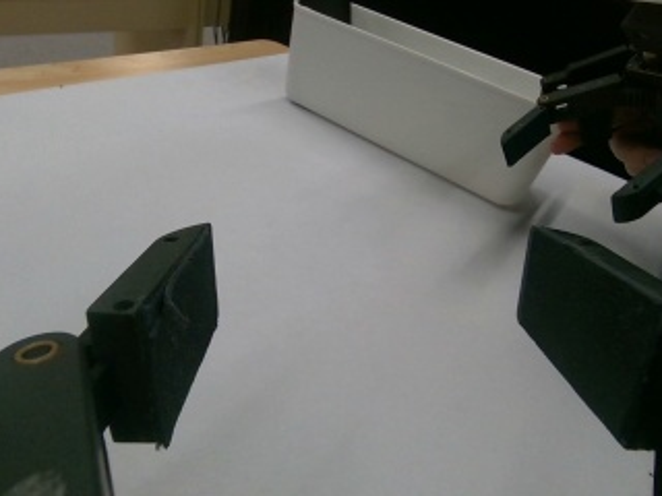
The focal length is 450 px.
(1) Depth-wise, which is further back, the white bin at (412, 102) or point (344, 236)?
Solution: The white bin at (412, 102)
(2) Find the distance between point (143, 110) and the camera. Don't use digits.
Solution: Three hundred eighty-eight millimetres
(3) Which one is farther, camera-wise: point (325, 420) or point (398, 110)?
Solution: Point (398, 110)
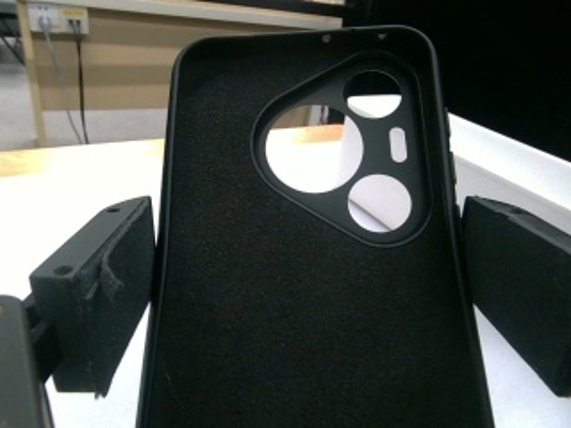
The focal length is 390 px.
(4) Depth-wise, which is further back, point (434, 386) or point (140, 345)?
Solution: Point (140, 345)
(5) Find the distance between the case at (263, 295) and the camera. Don't use digits.
Solution: Ninety-four millimetres
(6) Which one is farther, camera-wise: point (100, 204) or point (532, 275)?
Solution: Point (100, 204)
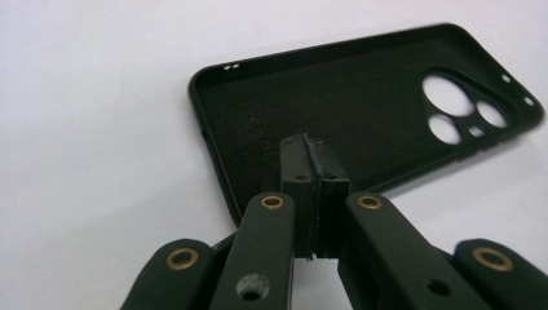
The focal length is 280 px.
(7) Depth-wise, which is further back, the phone case at (362, 110) or point (62, 150)?
Solution: The phone case at (362, 110)
(8) Find the distance between point (405, 18) and the camera. Don't use digits.
Solution: One hundred eighty-seven millimetres
